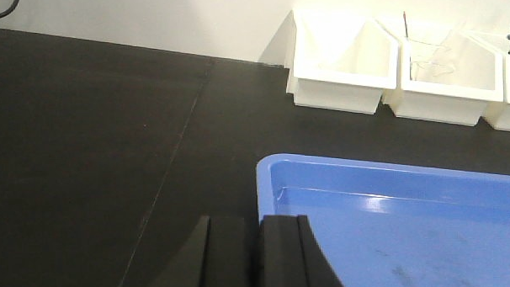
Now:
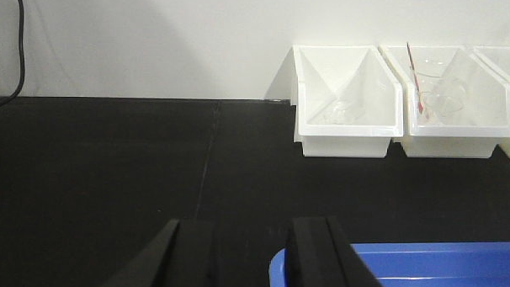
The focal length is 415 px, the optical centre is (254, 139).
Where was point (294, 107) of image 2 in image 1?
[287, 69]
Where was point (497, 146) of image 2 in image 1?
[482, 117]
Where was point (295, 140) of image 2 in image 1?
[287, 91]
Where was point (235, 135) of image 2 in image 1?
[227, 83]
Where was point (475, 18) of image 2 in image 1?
[469, 1]
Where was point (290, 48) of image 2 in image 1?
[290, 11]
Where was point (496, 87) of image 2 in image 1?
[486, 56]
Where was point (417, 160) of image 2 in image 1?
[405, 120]
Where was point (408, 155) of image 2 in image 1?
[397, 114]
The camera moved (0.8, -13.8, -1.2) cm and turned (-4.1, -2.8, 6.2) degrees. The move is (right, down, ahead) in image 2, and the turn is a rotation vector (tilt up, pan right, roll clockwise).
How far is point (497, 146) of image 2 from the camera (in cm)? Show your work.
Match in image 1: (482, 117)
Lens distortion: small
With the camera's turn undone = (482, 117) rotated by (4.1, 2.8, -6.2) degrees = (506, 59)
Parallax in y = 59 − 146 = -87 px
Pixels from centre = 59 − 139 = -80 px
Depth = (focal length × move down − pixels from centre × move ahead) / parallax = (415 × (-13.8) − (-80) × (-1.2)) / (-87) = (-5727 − 96) / (-87) = -5823 / (-87) = 66.9 cm
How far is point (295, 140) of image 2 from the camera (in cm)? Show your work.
Match in image 1: (287, 91)
Lens distortion: small
With the camera's turn undone = (287, 91) rotated by (4.1, 2.8, -6.2) degrees = (301, 56)
Parallax in y = 56 − 140 = -84 px
Pixels from centre = 56 − 139 = -83 px
Depth = (focal length × move down − pixels from centre × move ahead) / parallax = (415 × (-13.8) − (-83) × (-1.2)) / (-84) = (-5727 − 99.6) / (-84) = -5826.6 / (-84) = 69.4 cm
